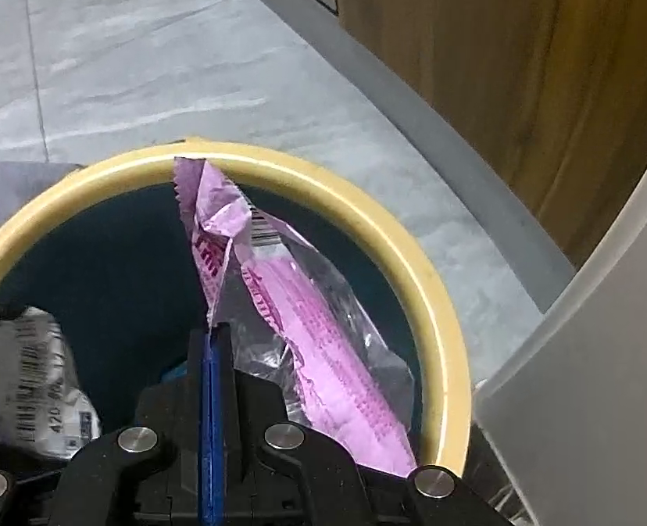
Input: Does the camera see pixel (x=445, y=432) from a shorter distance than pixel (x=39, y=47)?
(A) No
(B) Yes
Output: B
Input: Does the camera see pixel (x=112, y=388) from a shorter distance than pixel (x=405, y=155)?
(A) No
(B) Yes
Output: B
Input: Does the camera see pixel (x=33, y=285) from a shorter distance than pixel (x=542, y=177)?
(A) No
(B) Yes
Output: B
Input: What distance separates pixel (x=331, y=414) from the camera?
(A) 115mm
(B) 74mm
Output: A
